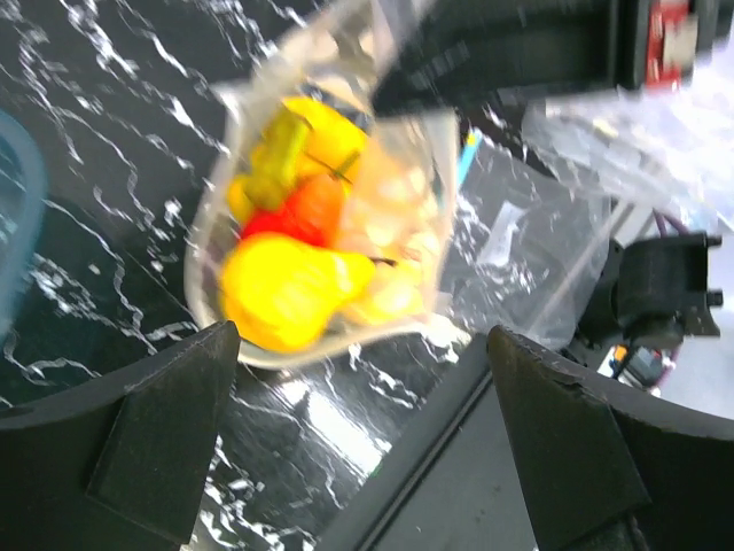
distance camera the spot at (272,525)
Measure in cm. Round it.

Around 35 cm

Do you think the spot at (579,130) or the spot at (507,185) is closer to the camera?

The spot at (579,130)

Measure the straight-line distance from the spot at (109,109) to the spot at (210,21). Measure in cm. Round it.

Around 15 cm

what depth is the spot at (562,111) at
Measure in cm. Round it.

Around 44 cm

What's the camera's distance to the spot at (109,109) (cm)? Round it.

Around 41 cm

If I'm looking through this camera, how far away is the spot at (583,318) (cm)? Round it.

Around 45 cm

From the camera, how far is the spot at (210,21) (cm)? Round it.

Around 47 cm

